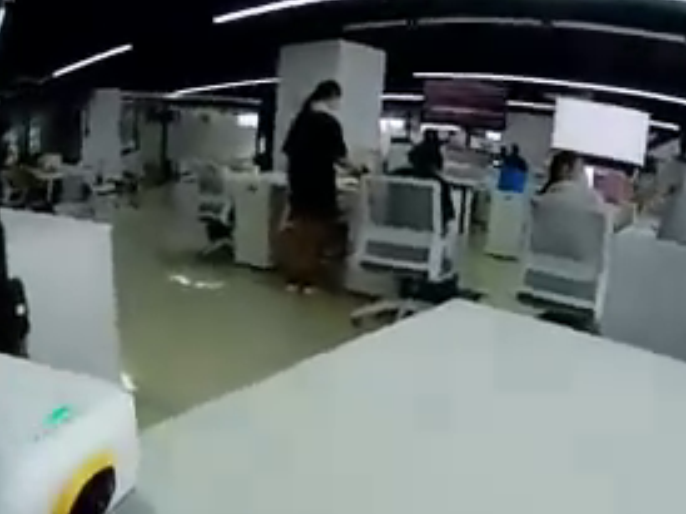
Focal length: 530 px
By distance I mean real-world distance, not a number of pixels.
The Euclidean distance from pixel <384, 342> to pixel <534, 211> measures 6.6 feet.
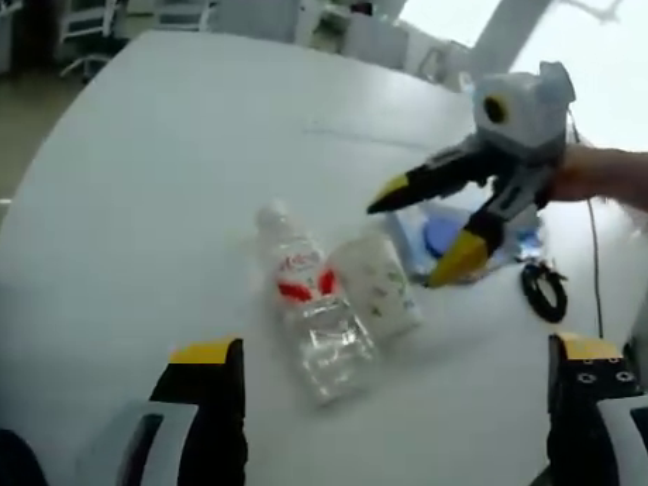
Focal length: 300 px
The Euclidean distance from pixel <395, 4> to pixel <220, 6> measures 11.9 feet.
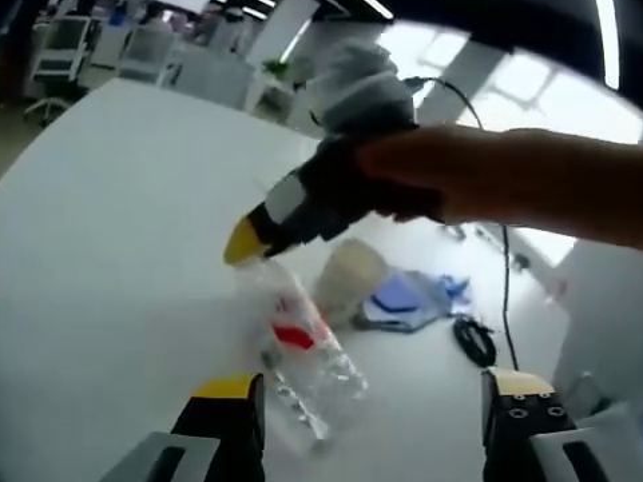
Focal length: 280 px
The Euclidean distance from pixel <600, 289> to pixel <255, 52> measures 19.4 feet.
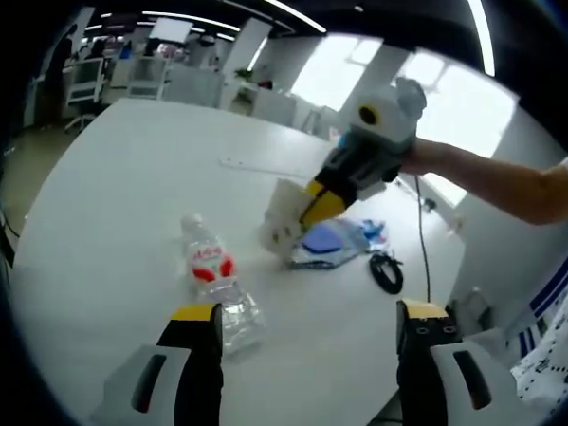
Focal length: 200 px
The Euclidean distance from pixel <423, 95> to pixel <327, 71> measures 13.3 feet.
